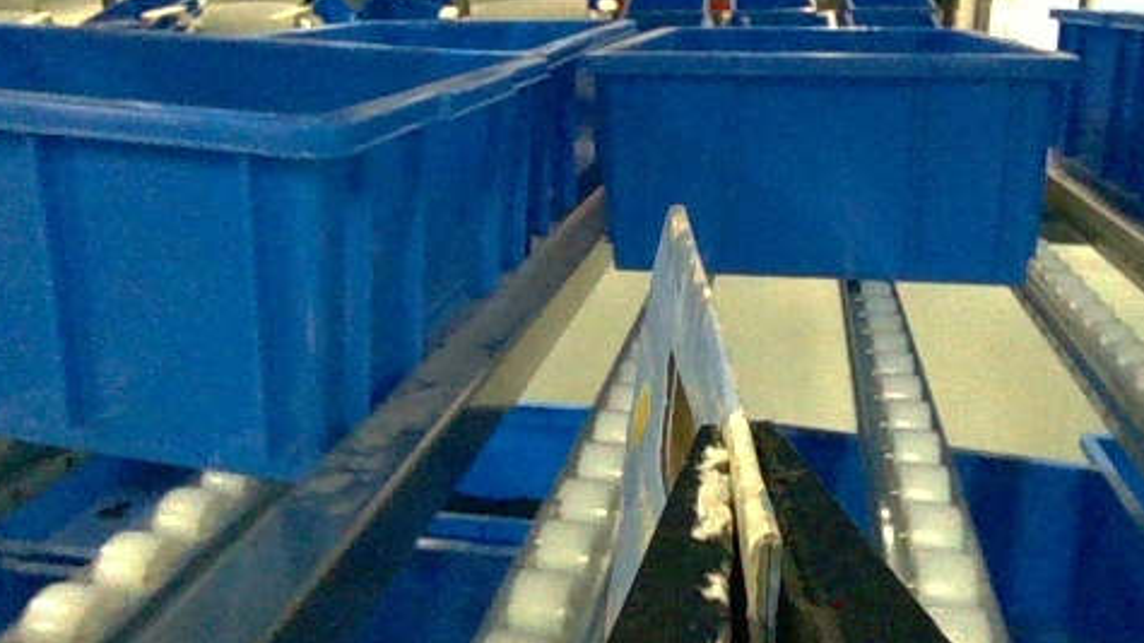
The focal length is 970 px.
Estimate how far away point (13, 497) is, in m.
0.49
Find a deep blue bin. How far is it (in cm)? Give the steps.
Location: (889, 179)
Edge pixels: (600, 143), (1043, 159)
Apparent span = √((1043 - 600)² + (159 - 143)²) = 443 px
Physical span ≈ 32.7 cm
Depth = focal length · physical span / apparent span = 970 · 32.7 / 443 = 71.6 cm
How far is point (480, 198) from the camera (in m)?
0.61
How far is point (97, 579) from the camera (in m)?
0.36
